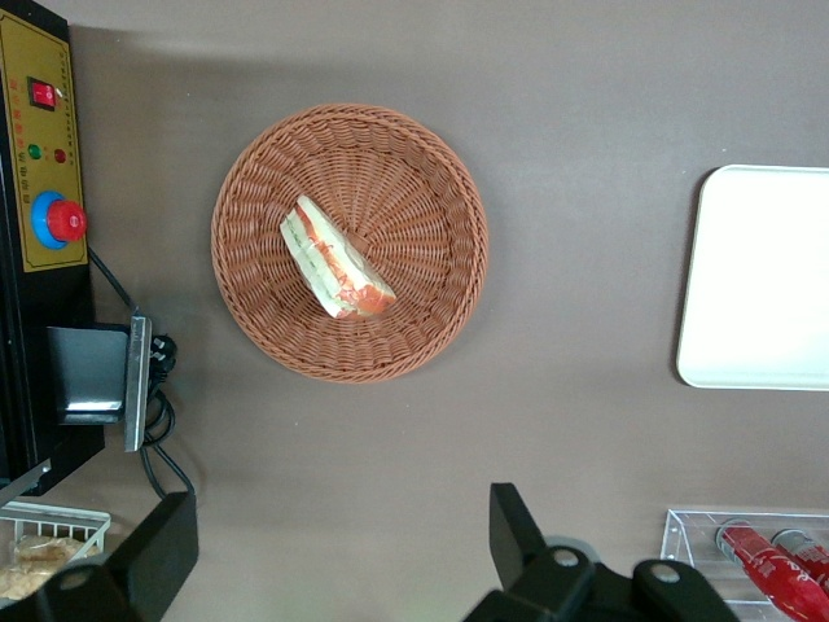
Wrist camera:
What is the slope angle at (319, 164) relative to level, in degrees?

2

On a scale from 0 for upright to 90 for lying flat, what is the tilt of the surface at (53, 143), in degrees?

4

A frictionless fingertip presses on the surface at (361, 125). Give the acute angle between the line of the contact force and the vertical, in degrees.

60

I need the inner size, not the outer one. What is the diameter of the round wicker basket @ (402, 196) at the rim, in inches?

11

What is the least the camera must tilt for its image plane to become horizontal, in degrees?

11

